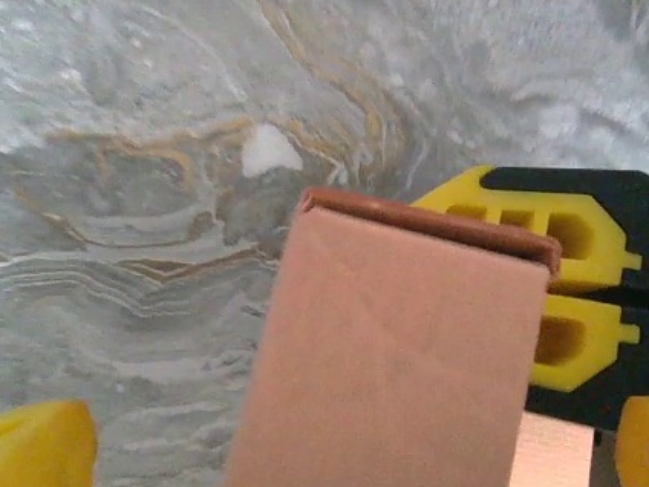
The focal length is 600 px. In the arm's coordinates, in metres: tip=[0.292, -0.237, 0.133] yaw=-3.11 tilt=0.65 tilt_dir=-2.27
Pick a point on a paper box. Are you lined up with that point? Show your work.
Paper box: pixel (371, 466)
Going straight down, the gripper lands at: (354, 433)
Error right in the picture: about 0.000 m
Error up in the picture: about -0.002 m
Picture right, in the arm's axes = (cos(yaw), sin(yaw)) = (cos(-3.11), sin(-3.11)) = (-1.000, -0.032)
Picture up, in the arm's axes = (-sin(yaw), cos(yaw)) = (0.032, -1.000)
Move = error right * picture right + error up * picture up = 0.000 * (-1.000, -0.032) + (-0.002) * (0.032, -1.000) = (0.000, 0.002) m
Goal = tip + move = (0.292, -0.237) + (0.000, 0.002) = (0.292, -0.235) m
Length of the move = sqrt(0.000^2 + 0.002^2) = 0.002 m
Lined up (within 0.02 m)? 0.002 < 0.02, so yes
